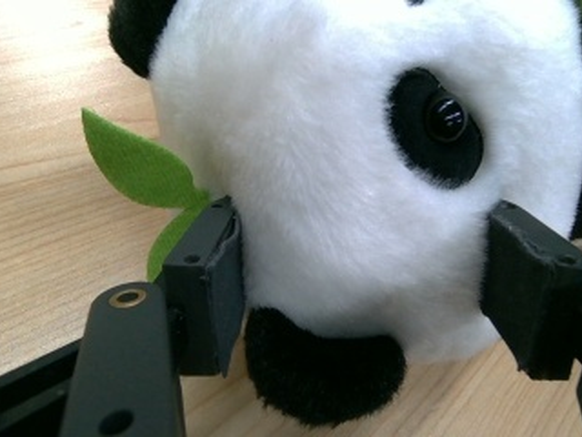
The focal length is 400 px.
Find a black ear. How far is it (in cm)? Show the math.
Location: (328, 379)
Endpoints: (248, 357), (395, 392)
Size in the image = sqrt((395 - 248)^2 + (392 - 357)^2) = 151 px
Physical size ≈ 3.1 cm
Depth = focal length * physical size / size in the image = 400 * 3.1 / 151 = 8.2 cm
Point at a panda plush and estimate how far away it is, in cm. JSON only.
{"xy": [375, 115], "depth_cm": 7.6}
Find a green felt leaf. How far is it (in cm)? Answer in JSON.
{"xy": [142, 168], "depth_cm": 10.2}
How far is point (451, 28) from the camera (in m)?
0.079
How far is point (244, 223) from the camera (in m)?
0.082
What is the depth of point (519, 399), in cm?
15.5
